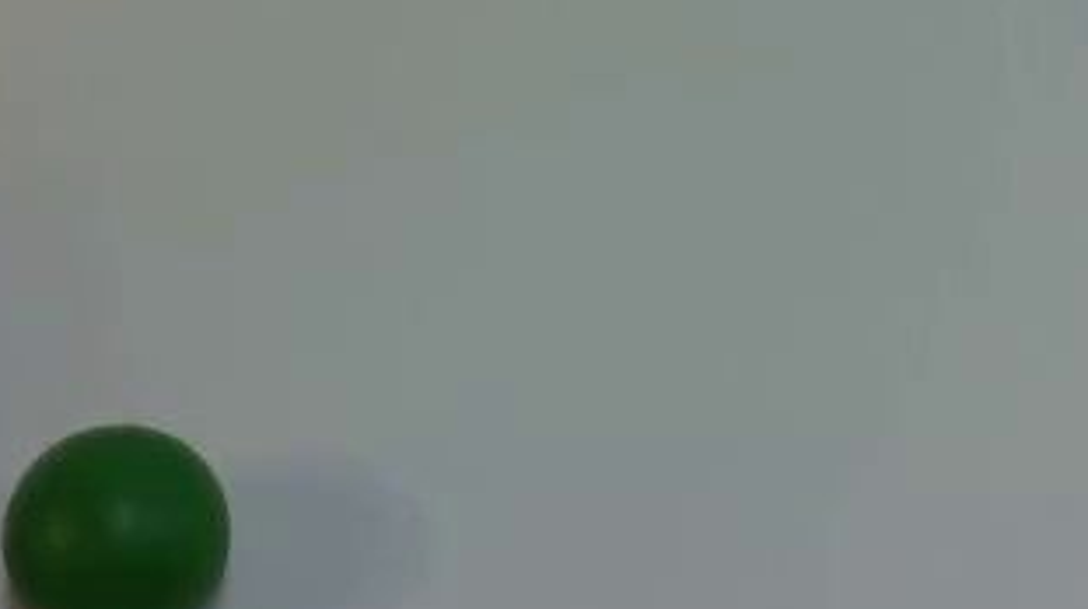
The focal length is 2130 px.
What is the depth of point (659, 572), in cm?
45.0
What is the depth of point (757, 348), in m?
0.489
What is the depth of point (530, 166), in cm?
52.8
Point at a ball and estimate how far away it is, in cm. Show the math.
Pixel: (120, 530)
Endpoints: (1, 539), (229, 539)
Size in pixels = 229 - 1 = 228 px
Physical size ≈ 4.5 cm
Distance = focal length · physical size / size in pixels = 2130 · 4.5 / 228 = 42.0 cm
